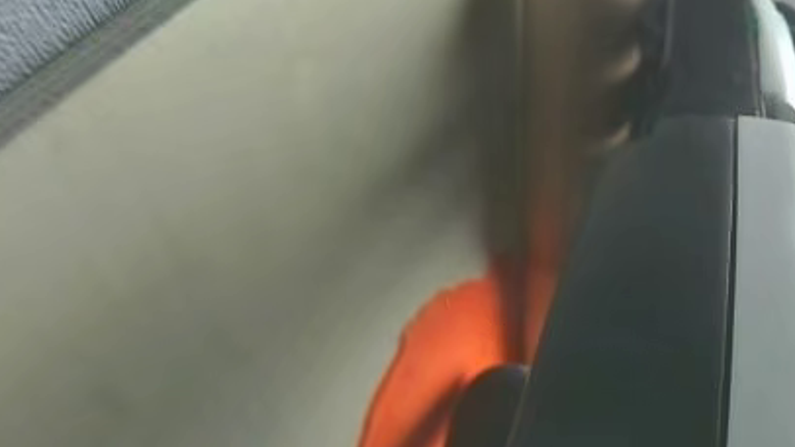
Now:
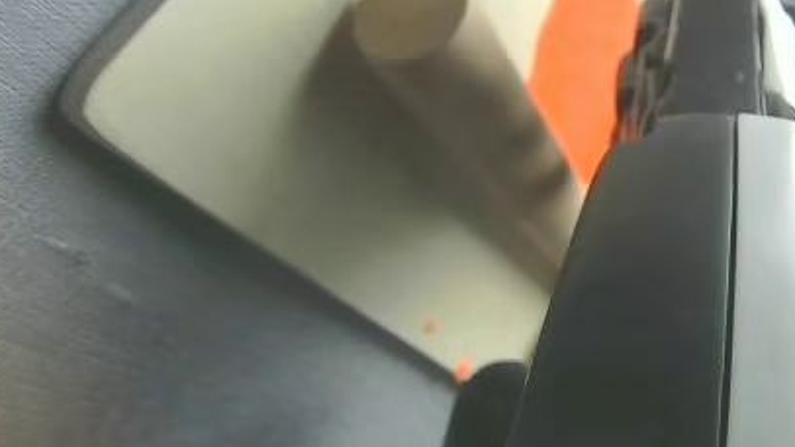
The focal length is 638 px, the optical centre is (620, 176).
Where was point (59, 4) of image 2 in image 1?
out of view
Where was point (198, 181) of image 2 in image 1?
out of view
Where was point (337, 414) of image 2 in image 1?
out of view
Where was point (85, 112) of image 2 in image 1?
out of view
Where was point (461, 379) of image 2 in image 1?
out of view
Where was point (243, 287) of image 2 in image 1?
out of view
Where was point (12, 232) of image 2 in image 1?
out of view
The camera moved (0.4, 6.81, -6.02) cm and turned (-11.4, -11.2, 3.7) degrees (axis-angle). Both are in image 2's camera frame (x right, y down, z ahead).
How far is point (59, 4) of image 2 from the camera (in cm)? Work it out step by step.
Same point in image 1: out of view, so can't triangulate
Depth ≈ 9.2 cm
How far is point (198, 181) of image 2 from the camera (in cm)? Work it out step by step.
Same point in image 1: out of view, so can't triangulate
Depth ≈ 11.4 cm
